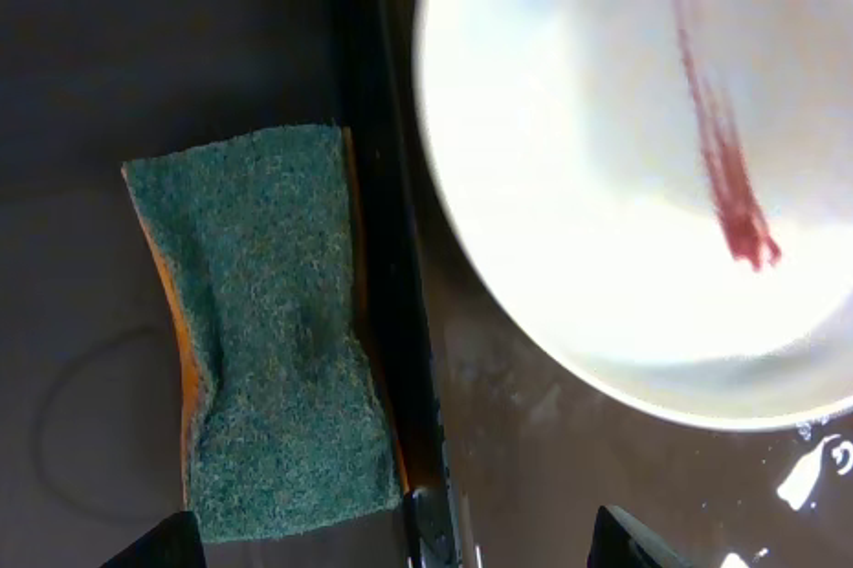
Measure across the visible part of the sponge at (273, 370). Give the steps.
True size ≈ 9.3 cm
Endpoints: (230, 140), (304, 530)
Size in pixels = √((304 - 230)² + (530 - 140)²) = 397 px
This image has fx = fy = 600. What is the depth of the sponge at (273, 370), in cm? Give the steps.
Distance from the camera = focal length × true size / size in pixels = 600 × 9.3 / 397 = 14.1 cm
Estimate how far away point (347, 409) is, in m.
0.14
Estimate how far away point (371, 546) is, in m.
0.17
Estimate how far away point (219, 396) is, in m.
0.14
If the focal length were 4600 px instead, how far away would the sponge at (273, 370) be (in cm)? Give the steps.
Distance from the camera = focal length × true size / size in pixels = 4600 × 9.3 / 397 = 107.8 cm
